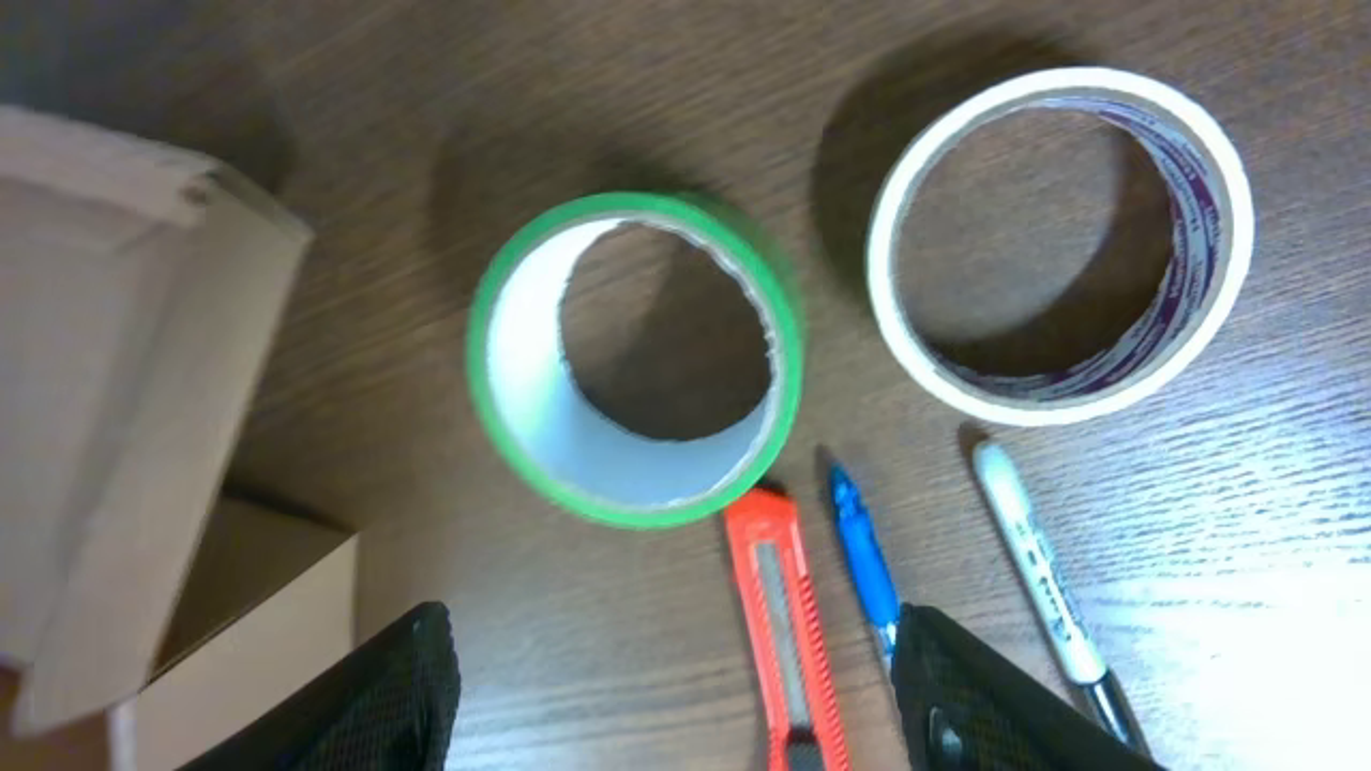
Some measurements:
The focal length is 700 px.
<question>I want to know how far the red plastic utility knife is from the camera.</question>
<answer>about 24 cm</answer>
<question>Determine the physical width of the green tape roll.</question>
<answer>about 9 cm</answer>
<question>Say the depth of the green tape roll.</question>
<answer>about 21 cm</answer>
